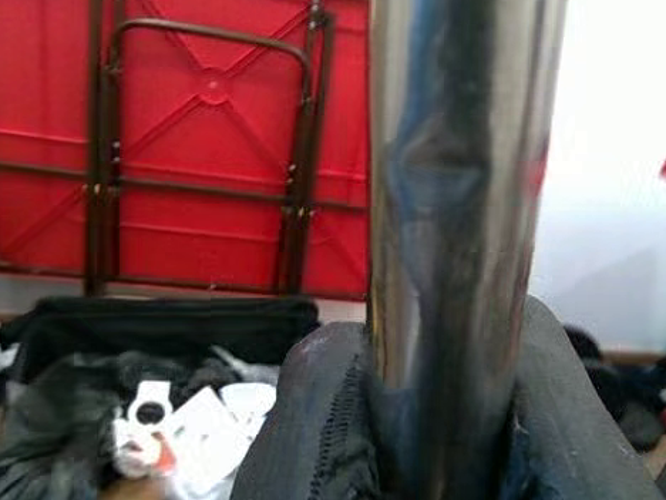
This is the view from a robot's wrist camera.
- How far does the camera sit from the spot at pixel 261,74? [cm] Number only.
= 113.0
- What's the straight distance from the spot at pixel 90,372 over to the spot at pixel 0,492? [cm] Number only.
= 25.1
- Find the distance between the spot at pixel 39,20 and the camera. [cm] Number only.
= 103.8
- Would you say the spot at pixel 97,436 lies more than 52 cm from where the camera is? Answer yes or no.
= yes
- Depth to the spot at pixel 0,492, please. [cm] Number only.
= 67.9
